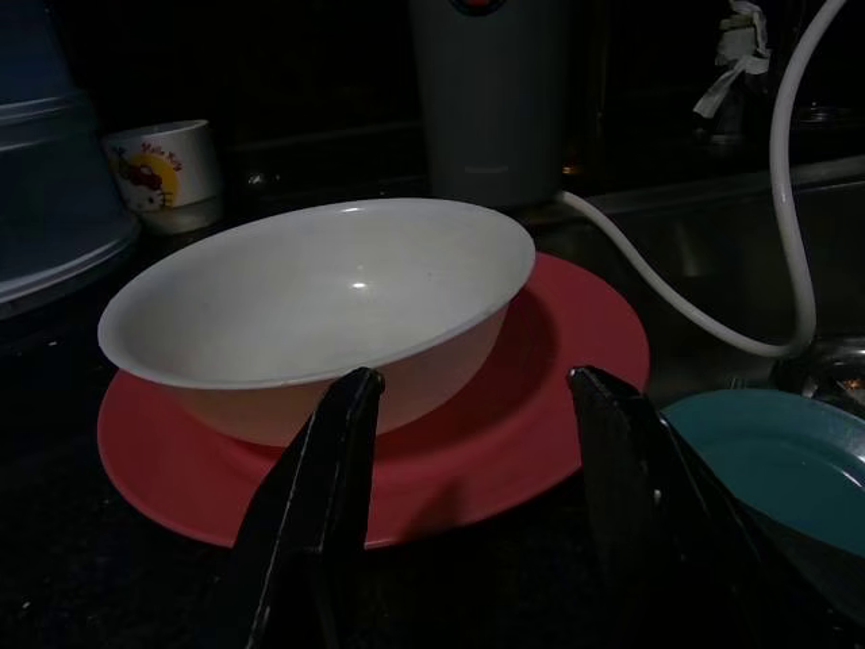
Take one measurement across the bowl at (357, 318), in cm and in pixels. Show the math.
Actual size: about 12.4 cm
Edge pixels: (104, 352), (511, 298)
Apparent size = sqrt((511 - 104)^2 + (352 - 298)^2) = 411 px
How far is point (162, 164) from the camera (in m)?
0.43
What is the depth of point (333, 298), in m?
0.27
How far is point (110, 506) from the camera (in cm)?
18.9
